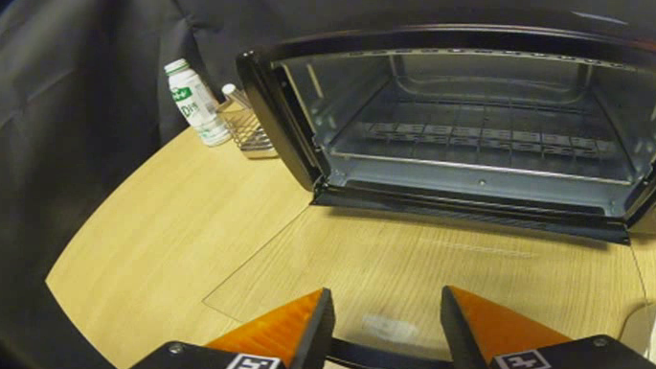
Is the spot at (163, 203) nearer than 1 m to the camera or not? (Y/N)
Y
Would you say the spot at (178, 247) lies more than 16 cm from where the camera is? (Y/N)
Y
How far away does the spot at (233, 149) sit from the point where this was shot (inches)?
21.6 in
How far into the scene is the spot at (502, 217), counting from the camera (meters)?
0.222 m
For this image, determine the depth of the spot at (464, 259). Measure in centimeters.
23.4 cm
